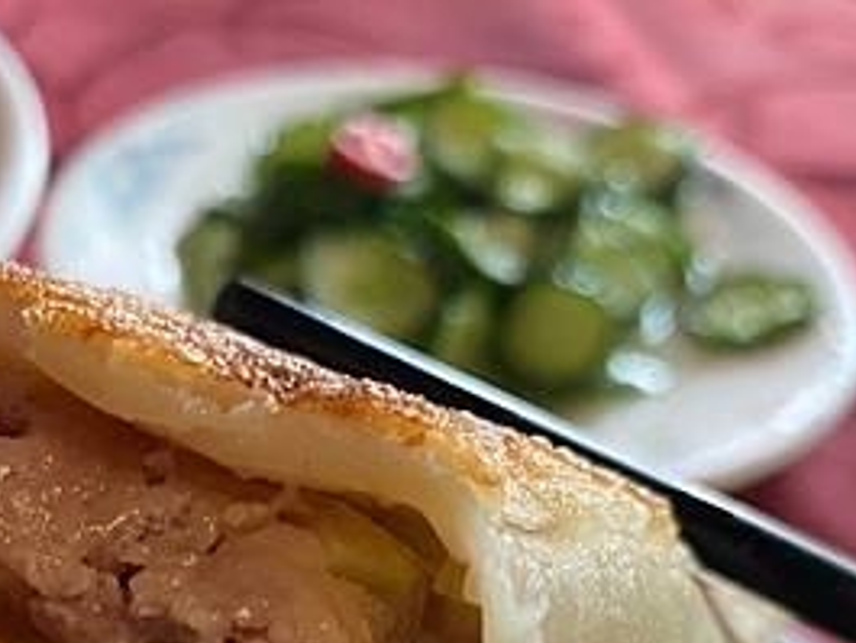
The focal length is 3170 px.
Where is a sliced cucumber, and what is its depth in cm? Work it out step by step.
Location: (369, 279)
Opposite edges: (305, 247), (434, 315)
Span in pixels = sqrt((434 - 305)^2 + (315 - 247)^2) = 146 px
Actual span: about 2.5 cm
Distance from the camera = focal length * actual span / span in pixels = 3170 * 2.5 / 146 = 54.3 cm
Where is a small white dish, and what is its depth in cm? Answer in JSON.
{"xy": [725, 214], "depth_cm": 59.2}
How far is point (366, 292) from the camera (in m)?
0.55
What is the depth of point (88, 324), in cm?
31.1
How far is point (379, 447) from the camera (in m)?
0.31
